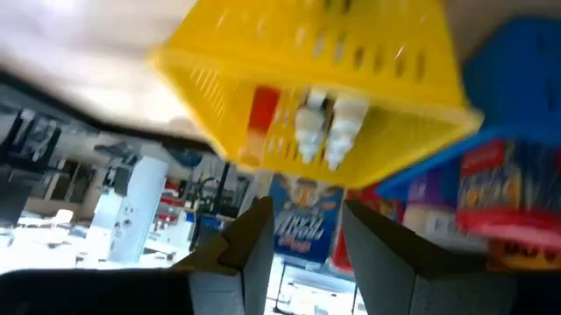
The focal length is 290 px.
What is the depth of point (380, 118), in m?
0.18
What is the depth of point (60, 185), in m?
4.67
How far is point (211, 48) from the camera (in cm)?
8.8
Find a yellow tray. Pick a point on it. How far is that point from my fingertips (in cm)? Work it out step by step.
Where the fingertips would meet: at (309, 209), depth ≈ 11.0 cm
Yellow tray: at (365, 47), depth ≈ 9.2 cm
Ahead = object depth - fingertip depth = 9.2 - 11.0 = -1.8 cm
Right of the fingertips ≈ 1.7 cm
Down from the fingertips ≈ -5.6 cm
Distance = sqrt(ahead^2 + right^2 + down^2) = sqrt((-1.8)^2 + 1.7^2 + (-5.6)^2) = 6.1 cm
